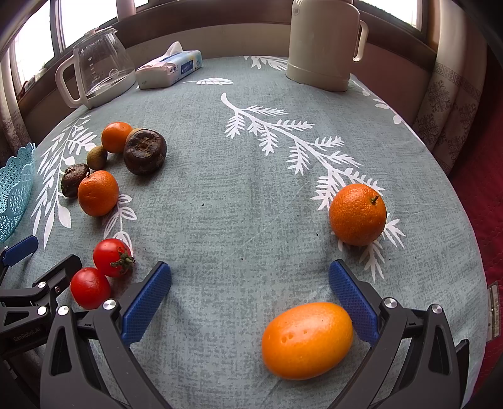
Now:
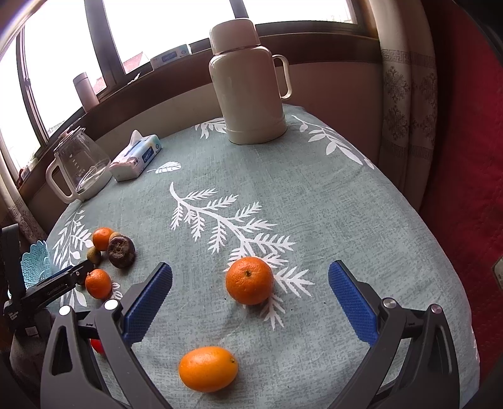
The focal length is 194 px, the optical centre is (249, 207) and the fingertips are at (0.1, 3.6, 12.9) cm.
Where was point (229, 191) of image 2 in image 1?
[302, 117]
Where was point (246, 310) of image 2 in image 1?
[344, 253]
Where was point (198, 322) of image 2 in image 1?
[276, 264]
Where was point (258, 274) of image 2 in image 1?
[381, 205]
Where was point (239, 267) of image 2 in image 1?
[361, 192]
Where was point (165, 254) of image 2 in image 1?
[217, 163]
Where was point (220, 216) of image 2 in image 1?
[296, 137]
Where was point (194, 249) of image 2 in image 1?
[265, 165]
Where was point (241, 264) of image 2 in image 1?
[360, 189]
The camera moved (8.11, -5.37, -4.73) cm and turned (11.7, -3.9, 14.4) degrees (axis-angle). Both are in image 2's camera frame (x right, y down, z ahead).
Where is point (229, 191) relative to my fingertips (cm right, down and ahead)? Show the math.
Match in image 1: (302, 117)
Lens distortion: significant, but it mostly cancels in the depth
Corrected for the turn = (302, 117) rotated by (-11.7, 3.9, -14.4) degrees = (294, 149)
Shift in x = 294 - 229 = 65 px
Pixels from centre = 294 - 249 = 45 px
Depth = (focal length × move right - pixels from centre × move ahead) / shift = (194 × 8.11 - 45 × (-4.73)) / 65 = (1573.34 - (-212.85)) / 65 = 1786.19 / 65 = 27.5 cm
Right of the camera = (x - centre x) × depth / focal length = (229 - 249) × 27.5 / 194 = -2.8 cm
Down from the camera = (y - centre y) × depth / focal length = (191 - 207) × 27.5 / 194 = -2.3 cm
From the fingertips = (right, down, depth) - fingertips = (-2.8, -2.3, 27.5) - (0.1, 3.6, 12.9) = (-2.9, -5.9, 14.6) cm
Would the fingertips close on that exact spot? no
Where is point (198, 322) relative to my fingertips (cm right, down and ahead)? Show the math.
Match in image 1: (276, 264)
Lens distortion: too large to triangulate
Estimated depth ≈ 15.0 cm
Right of the camera ≈ -4.7 cm
Down from the camera ≈ 10.4 cm
From the fingertips = (right, down, depth) - fingertips = (-4.7, 10.4, 15.0) - (0.1, 3.6, 12.9) = (-4.8, 6.8, 2.1) cm
Would the fingertips close on that exact spot? no
